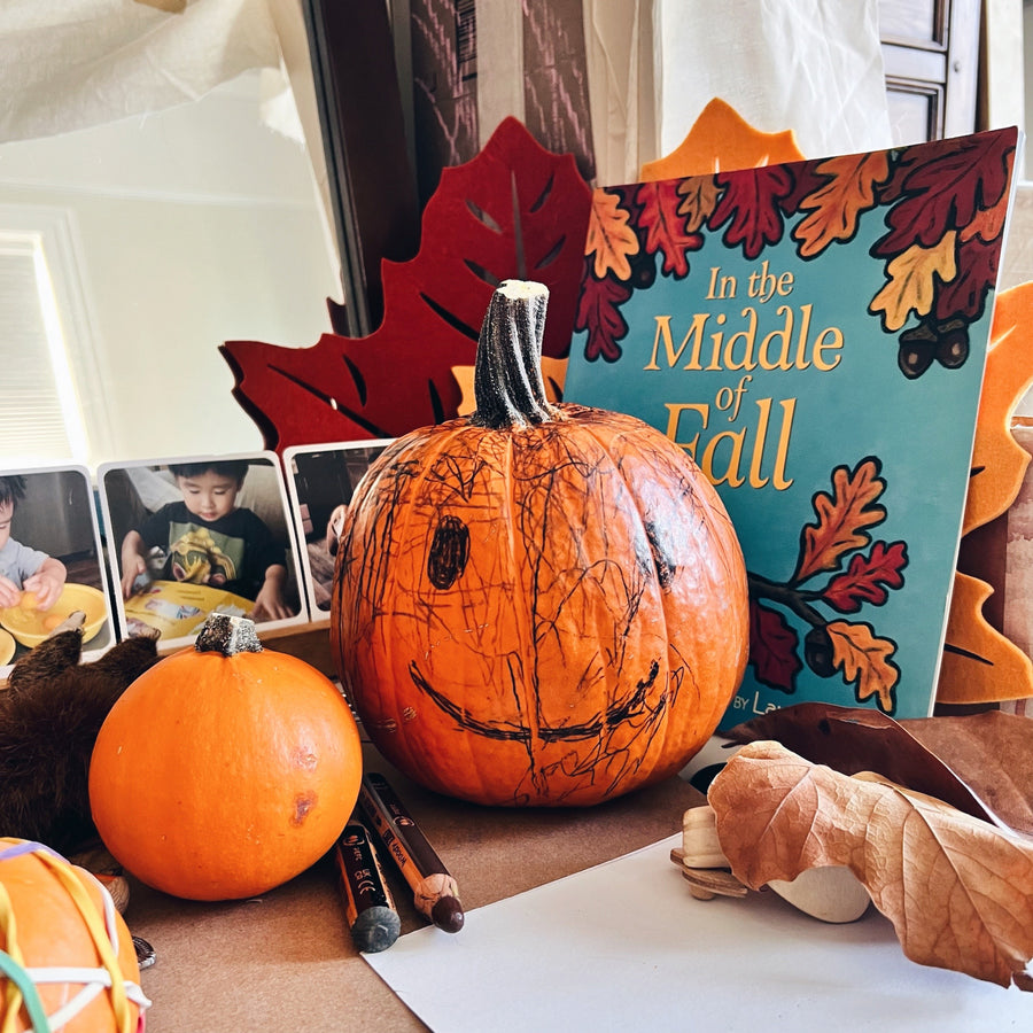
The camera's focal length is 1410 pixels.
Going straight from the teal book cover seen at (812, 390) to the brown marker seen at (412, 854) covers 9.9 inches.
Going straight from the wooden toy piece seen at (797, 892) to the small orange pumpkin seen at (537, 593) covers 5.4 inches.
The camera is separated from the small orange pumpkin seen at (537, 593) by 20.4 inches.
